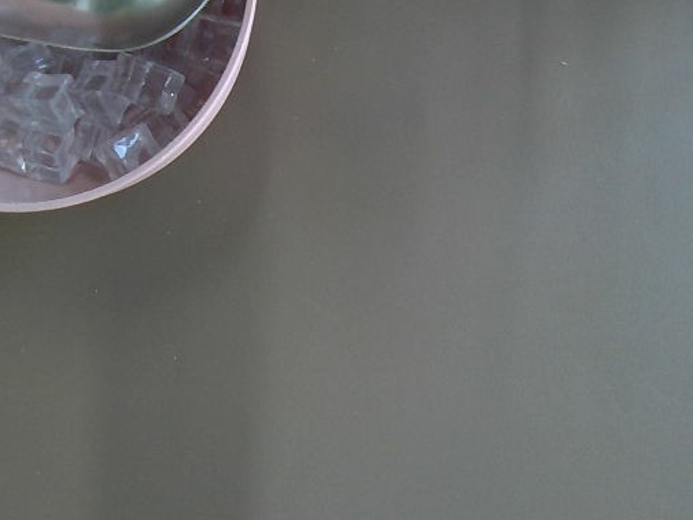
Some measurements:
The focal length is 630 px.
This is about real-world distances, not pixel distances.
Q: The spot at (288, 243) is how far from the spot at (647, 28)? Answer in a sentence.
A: Between the spot at (647, 28) and the spot at (288, 243), the distance is 22.6 centimeters.
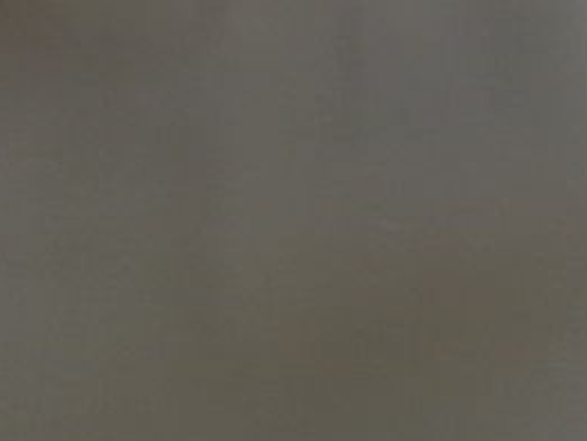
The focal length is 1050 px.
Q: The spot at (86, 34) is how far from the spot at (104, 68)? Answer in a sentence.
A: Between the spot at (104, 68) and the spot at (86, 34), the distance is 1.5 centimeters.
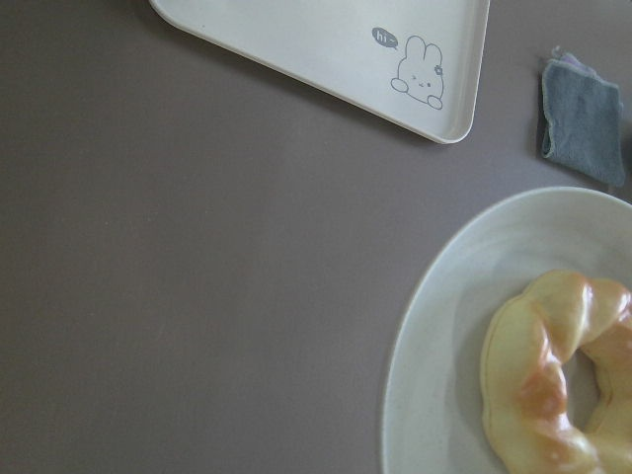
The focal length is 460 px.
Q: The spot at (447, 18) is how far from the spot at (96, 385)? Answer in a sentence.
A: Between the spot at (96, 385) and the spot at (447, 18), the distance is 44.3 centimeters.
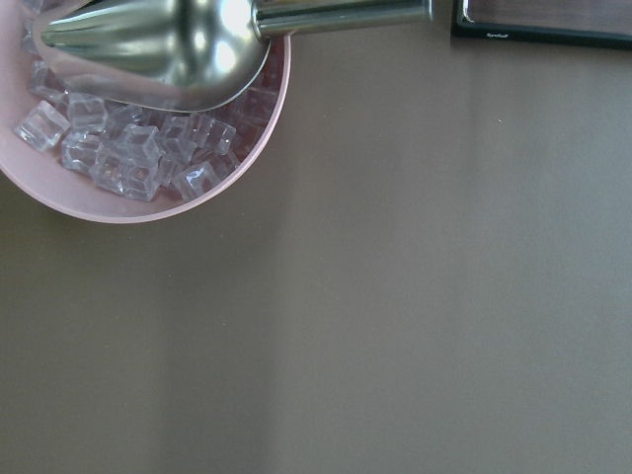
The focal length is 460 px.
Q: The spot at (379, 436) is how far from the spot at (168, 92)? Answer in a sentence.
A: Between the spot at (168, 92) and the spot at (379, 436), the distance is 29.0 centimeters.
